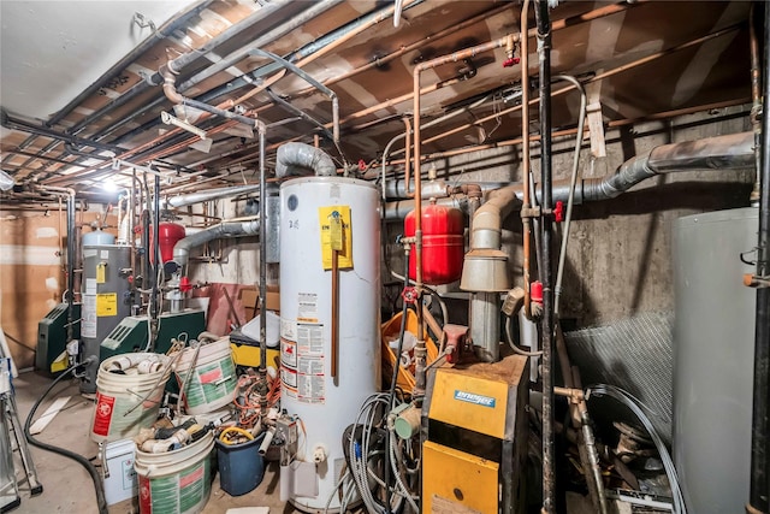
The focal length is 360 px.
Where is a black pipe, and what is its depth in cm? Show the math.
Pixel: (264, 272)
Edges: (261, 125), (264, 414)
Size in the image = √((264 − 261)² + (414 − 125)²) = 289 px
Real size ≈ 142.0 cm
Distance = focal length × real size ÷ size in the image = 360 × 142.0 ÷ 289 = 176.9 cm
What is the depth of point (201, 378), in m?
1.949
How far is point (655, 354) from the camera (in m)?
1.606
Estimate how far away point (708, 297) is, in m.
1.157
